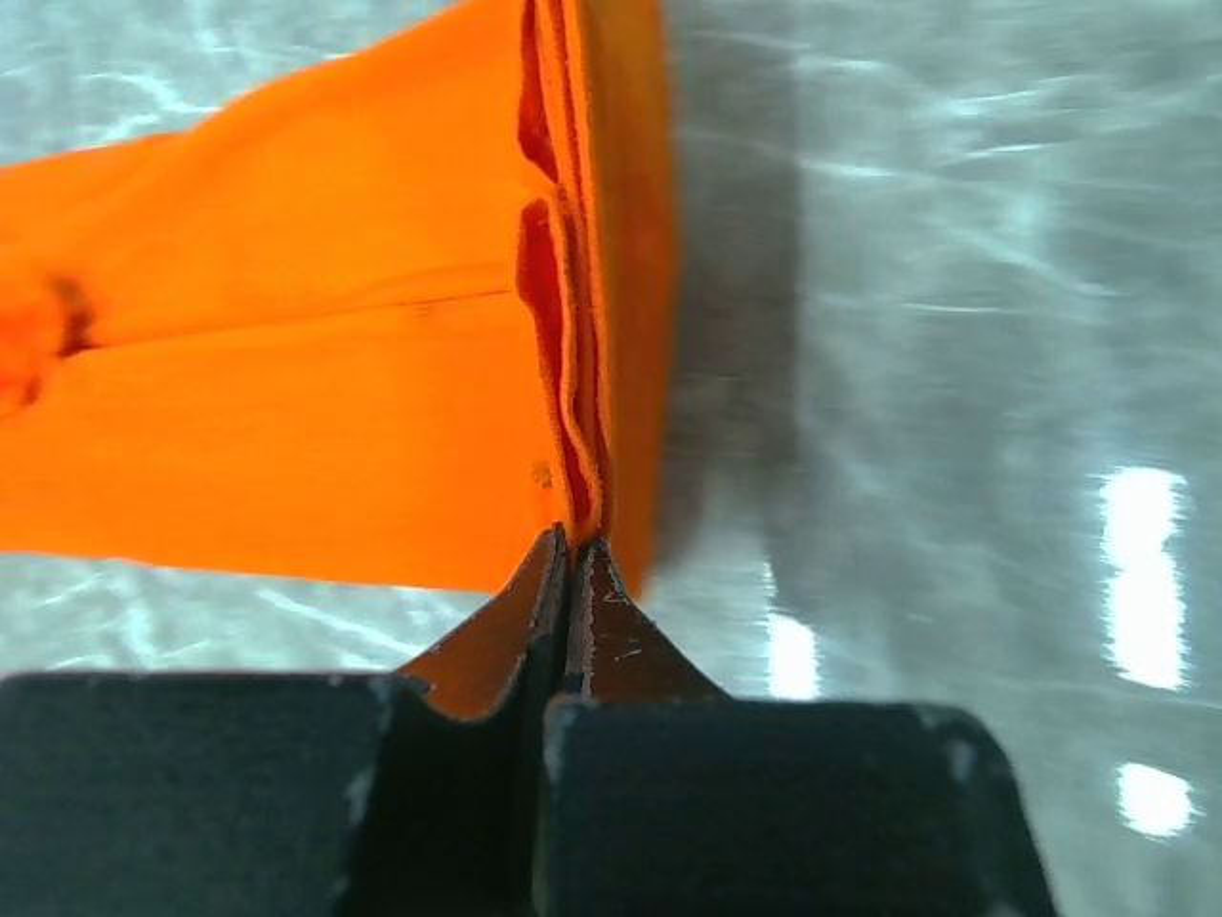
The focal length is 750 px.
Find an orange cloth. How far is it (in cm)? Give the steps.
Pixel: (340, 329)
Opposite edges: (337, 62), (337, 579)
Apparent size = 579 − 62 = 517 px
Physical size ≈ 19.6 cm
Depth = focal length × physical size ÷ apparent size = 750 × 19.6 ÷ 517 = 28.4 cm
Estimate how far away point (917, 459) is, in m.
0.208
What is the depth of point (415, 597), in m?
0.280
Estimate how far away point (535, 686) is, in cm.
7.7
